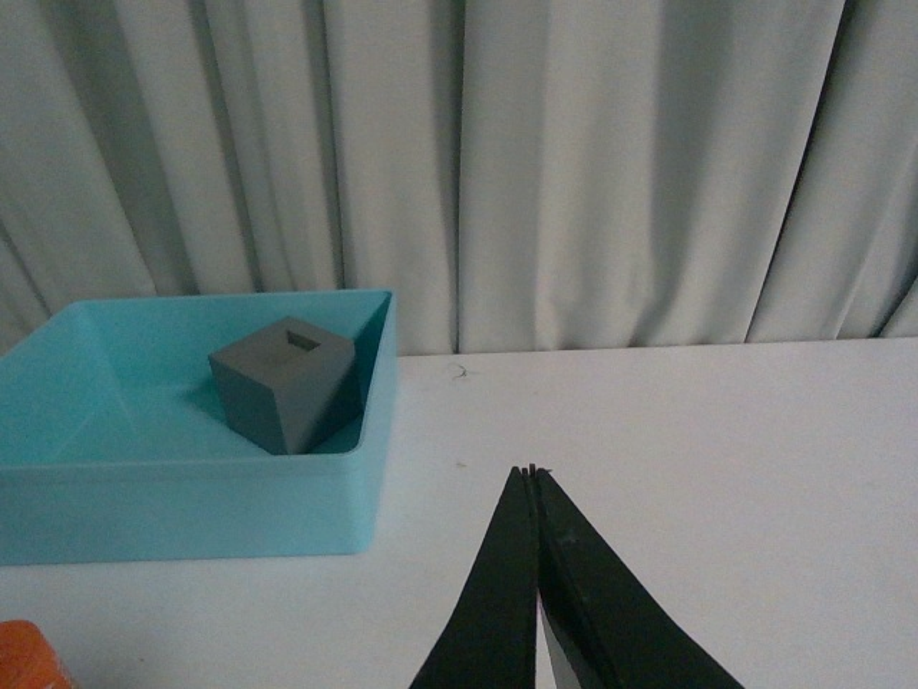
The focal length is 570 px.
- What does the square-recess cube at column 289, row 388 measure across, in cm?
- 12.9 centimeters
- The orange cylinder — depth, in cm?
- 26.5 centimeters
